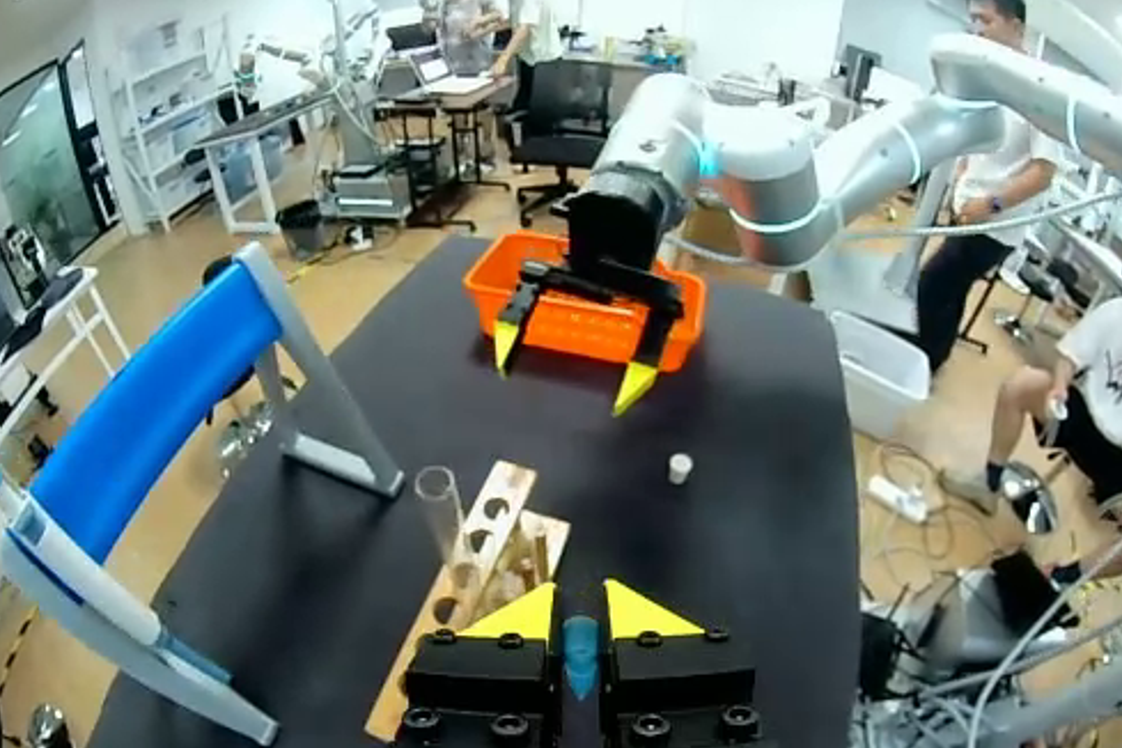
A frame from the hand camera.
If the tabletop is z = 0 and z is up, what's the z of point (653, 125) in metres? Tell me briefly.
It's 0.305 m up.
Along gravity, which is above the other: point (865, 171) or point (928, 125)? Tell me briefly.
Point (928, 125) is higher.
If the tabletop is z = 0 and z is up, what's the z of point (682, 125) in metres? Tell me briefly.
Its height is 0.306 m.
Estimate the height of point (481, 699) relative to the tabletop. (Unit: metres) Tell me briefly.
Its height is 0.326 m.
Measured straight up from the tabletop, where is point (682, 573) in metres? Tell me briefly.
It's 0.000 m up.
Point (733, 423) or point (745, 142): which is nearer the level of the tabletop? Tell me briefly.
It's point (733, 423).
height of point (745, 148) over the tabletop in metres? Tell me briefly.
It's 0.301 m up.
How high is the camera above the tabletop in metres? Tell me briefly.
It's 0.412 m up.
